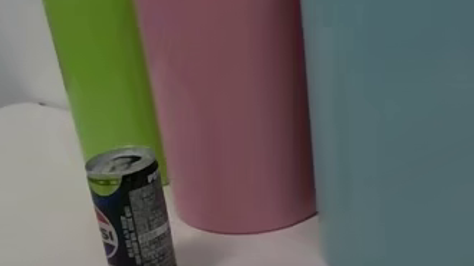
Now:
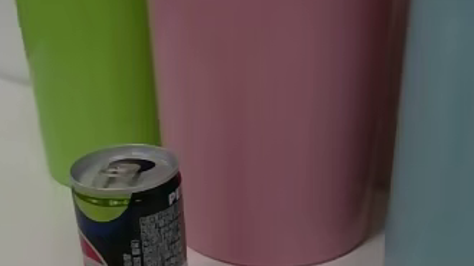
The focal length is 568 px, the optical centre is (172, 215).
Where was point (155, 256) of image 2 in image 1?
[142, 217]
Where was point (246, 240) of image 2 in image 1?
[222, 214]
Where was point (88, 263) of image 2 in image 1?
[100, 226]
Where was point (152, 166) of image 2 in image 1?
[139, 158]
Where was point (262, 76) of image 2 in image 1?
[218, 95]
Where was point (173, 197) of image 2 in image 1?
[151, 178]
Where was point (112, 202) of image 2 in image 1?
[112, 181]
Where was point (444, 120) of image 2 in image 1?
[323, 116]
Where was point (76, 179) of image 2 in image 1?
[90, 170]
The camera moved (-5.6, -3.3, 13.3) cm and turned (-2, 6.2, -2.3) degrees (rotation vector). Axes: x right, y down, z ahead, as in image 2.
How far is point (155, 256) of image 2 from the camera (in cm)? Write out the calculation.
Match in image 1: (142, 217)
Lens distortion: small
Corrected for the turn = (142, 217) rotated by (2, -6.2, 2.3) degrees = (80, 195)
Shift in x = 80 − 155 = -75 px
Pixels from centre = 80 − 172 = -92 px
Depth = (focal length × move right − pixels from centre × move ahead) ÷ shift = (568 × (-5.6) − (-92) × 13.3) ÷ (-75) = (-3180.8 − (-1223.6)) ÷ (-75) = -1957.2 ÷ (-75) = 26.1 cm
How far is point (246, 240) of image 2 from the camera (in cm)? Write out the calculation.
Match in image 1: (222, 214)
Lens distortion: small
Corrected for the turn = (222, 214) rotated by (2, -6.2, 2.3) degrees = (161, 195)
Shift in x = 161 − 246 = -85 px
Pixels from centre = 161 − 172 = -11 px
Depth = (focal length × move right − pixels from centre × move ahead) ÷ shift = (568 × (-5.6) − (-11) × 13.3) ÷ (-85) = (-3180.8 − (-146.3)) ÷ (-85) = -3034.5 ÷ (-85) = 35.7 cm
